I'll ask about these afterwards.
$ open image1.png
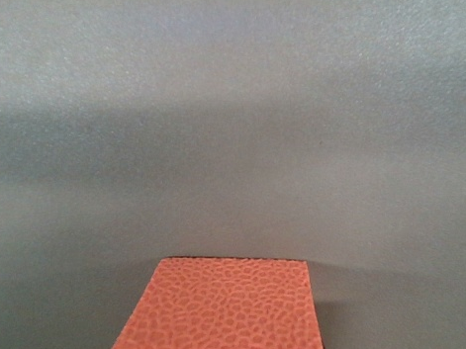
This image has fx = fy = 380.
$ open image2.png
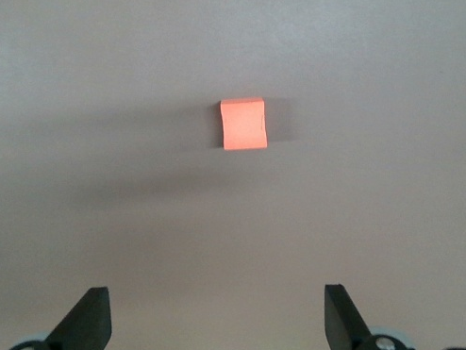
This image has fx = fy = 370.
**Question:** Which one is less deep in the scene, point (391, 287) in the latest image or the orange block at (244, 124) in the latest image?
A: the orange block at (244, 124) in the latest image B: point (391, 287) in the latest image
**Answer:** A

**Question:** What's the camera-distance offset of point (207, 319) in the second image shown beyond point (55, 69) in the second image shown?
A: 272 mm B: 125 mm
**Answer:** B

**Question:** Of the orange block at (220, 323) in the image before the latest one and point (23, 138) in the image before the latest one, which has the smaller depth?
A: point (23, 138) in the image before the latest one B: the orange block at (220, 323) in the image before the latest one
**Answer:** B

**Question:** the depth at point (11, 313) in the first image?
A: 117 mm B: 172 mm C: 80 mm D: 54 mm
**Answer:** B

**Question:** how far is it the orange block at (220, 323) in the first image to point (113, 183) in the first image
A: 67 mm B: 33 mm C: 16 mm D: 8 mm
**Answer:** A

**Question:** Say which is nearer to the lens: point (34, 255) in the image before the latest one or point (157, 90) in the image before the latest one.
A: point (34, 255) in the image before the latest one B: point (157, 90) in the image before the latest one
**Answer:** B

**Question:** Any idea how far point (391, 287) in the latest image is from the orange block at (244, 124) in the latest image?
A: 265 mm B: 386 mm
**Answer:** B

